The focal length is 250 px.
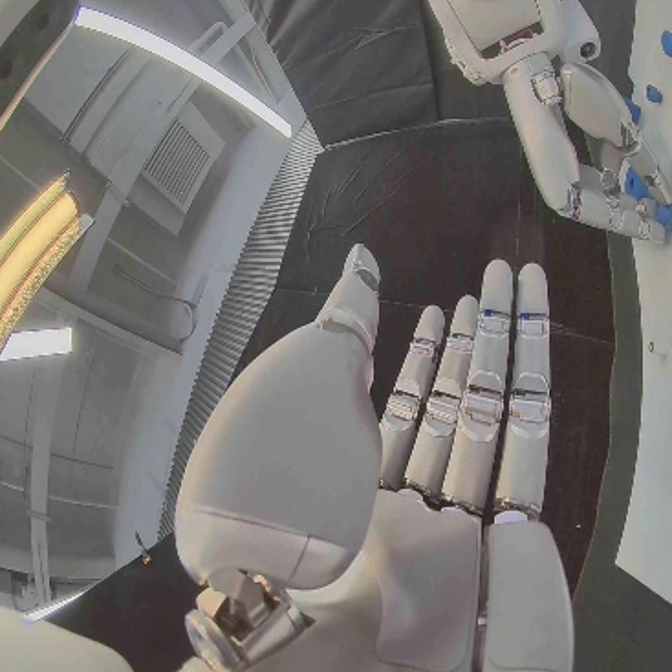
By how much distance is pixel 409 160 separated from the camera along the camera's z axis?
1.023 meters

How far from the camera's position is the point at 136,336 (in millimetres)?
1441

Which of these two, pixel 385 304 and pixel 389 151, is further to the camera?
pixel 389 151

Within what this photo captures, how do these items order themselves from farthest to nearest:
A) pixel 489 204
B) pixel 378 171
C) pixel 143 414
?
pixel 143 414 → pixel 378 171 → pixel 489 204

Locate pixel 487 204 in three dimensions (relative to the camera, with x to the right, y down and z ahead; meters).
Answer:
(0.553, -0.396, 0.763)

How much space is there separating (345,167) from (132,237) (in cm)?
154.6

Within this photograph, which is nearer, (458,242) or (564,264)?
(564,264)

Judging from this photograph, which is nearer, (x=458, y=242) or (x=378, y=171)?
(x=458, y=242)

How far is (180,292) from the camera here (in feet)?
5.505

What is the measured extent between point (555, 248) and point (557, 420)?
0.445 m

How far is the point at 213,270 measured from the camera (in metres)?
1.602

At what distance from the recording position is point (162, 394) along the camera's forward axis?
1394 millimetres

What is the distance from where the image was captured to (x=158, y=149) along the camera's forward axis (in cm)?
142.7

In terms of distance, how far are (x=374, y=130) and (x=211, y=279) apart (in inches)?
50.05

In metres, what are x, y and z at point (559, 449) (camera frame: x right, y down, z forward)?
(0.549, 0.222, 0.433)

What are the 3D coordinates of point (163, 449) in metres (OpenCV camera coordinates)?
(-1.053, 0.539, 1.248)

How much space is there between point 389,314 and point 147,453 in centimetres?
163.2

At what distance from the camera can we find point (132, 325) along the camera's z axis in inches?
57.81

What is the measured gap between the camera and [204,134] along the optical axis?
1.731m

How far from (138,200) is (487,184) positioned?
215.5 cm

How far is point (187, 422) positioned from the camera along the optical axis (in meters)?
1.232

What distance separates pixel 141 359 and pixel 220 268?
2.698 ft

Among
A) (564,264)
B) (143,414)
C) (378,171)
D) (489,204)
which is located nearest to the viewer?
(564,264)
